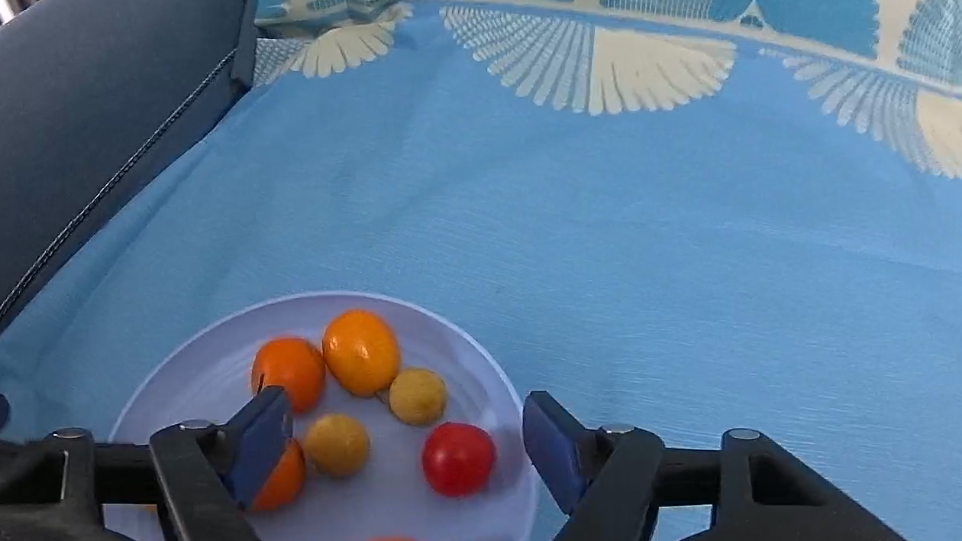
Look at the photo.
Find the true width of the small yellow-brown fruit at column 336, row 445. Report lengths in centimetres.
Something like 2.6 centimetres.

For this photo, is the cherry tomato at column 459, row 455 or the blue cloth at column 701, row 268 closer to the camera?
The closer one is the cherry tomato.

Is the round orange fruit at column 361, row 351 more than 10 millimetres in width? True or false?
true

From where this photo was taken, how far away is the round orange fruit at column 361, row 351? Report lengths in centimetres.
Around 24.4 centimetres.

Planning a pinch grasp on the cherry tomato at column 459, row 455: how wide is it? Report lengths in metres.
Looks like 0.027 metres.

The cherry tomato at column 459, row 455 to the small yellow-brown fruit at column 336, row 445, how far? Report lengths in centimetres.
About 5.0 centimetres apart.

